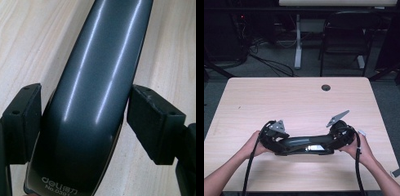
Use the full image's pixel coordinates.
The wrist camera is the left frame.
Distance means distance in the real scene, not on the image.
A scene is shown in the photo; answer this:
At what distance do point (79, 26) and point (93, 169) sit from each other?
0.158 meters

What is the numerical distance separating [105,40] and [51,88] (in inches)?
3.23

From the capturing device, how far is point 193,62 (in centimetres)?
20.6

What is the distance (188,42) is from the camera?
0.215 m

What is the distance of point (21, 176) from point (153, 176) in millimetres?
109

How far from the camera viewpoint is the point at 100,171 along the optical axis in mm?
90

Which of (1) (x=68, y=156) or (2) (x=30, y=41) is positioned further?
(2) (x=30, y=41)

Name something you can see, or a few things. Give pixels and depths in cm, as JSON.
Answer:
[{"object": "glossy dark grey stapler", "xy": [92, 94], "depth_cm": 9.3}]

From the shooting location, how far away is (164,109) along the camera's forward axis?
0.082 metres

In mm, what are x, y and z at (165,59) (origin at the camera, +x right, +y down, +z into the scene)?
(71, -41, 201)

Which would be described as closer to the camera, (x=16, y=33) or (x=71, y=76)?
(x=71, y=76)

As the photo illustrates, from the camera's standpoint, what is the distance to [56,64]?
174 mm

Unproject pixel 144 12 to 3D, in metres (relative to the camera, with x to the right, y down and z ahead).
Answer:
(0.028, -0.053, 0.114)

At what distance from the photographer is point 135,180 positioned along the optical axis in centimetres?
15.0

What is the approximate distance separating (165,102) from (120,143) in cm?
8.2

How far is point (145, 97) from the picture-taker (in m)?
0.092

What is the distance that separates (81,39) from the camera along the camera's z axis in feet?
0.342

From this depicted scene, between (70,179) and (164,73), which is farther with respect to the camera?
(164,73)
